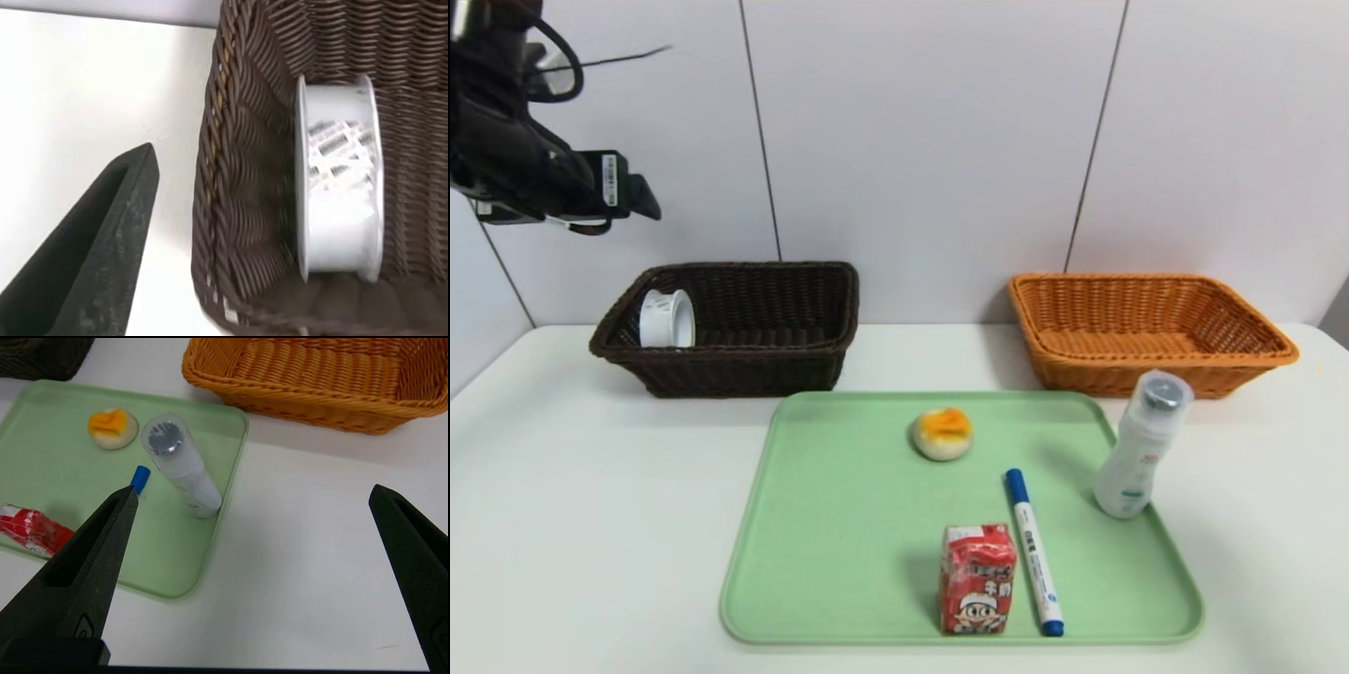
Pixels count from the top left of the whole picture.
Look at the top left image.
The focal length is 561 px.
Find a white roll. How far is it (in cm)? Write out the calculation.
Position in the image: (337, 180)
Edge pixels: (339, 85), (339, 271)
Span in pixels = 271 - 85 = 186 px
True span ≈ 8.9 cm
Distance from the camera = focal length × true span / span in pixels = 561 × 8.9 / 186 = 26.8 cm
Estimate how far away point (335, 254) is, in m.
0.260
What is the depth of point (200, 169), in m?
0.259
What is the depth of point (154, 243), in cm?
36.1
